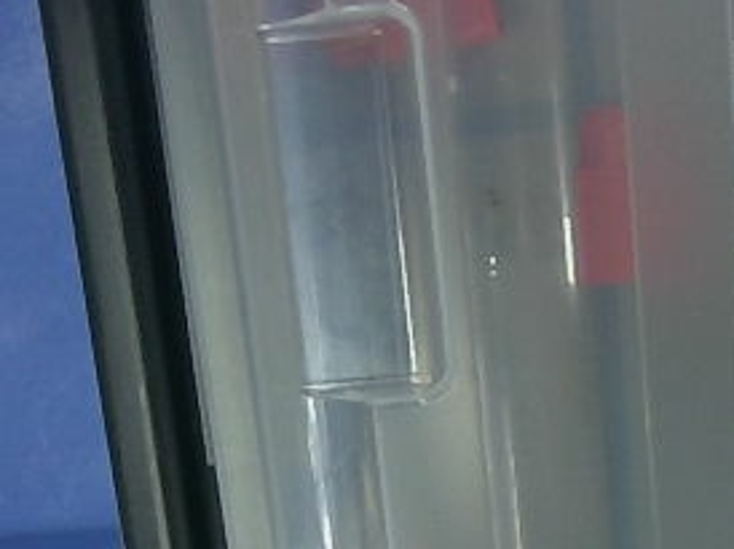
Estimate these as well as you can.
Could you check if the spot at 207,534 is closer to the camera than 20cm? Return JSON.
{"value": false}
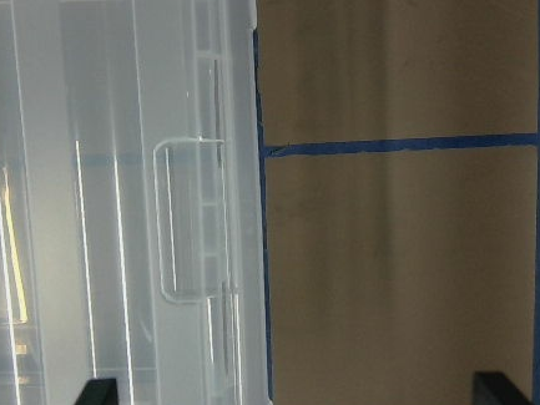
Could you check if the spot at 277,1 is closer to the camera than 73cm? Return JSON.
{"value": true}
